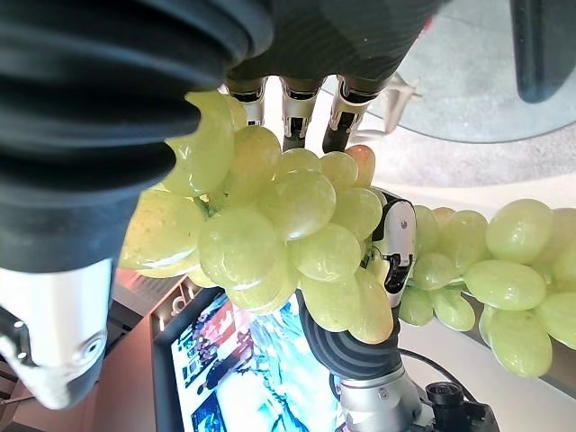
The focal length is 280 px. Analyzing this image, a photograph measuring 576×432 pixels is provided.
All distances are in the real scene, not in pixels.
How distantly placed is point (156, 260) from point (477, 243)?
15.3cm

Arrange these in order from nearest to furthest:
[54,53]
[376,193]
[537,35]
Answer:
[54,53]
[376,193]
[537,35]

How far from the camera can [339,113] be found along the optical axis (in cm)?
14.2

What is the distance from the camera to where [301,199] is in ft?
0.309

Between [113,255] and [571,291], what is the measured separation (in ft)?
0.576

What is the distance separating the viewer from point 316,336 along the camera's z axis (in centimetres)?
16.8

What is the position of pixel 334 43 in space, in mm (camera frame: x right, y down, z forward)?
(16, -49, 75)

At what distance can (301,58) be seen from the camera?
0.082 m

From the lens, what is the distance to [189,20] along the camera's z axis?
47mm

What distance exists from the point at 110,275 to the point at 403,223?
0.393 ft

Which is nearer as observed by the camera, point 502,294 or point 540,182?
point 502,294

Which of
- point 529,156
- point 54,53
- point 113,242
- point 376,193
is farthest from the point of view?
point 529,156

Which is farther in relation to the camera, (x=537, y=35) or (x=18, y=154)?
(x=537, y=35)

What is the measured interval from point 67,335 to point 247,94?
0.112 meters

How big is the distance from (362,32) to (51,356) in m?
0.104

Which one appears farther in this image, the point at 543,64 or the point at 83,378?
the point at 543,64

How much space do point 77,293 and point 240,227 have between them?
1.73 inches

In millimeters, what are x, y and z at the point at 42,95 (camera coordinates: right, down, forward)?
(-32, -19, 40)

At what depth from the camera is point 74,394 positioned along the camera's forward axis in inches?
2.74

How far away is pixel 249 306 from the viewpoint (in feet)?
0.333

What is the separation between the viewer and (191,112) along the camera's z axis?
0.060 meters

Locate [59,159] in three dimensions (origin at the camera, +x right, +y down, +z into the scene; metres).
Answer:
(-0.034, -0.011, 0.046)

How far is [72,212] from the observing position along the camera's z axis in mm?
49
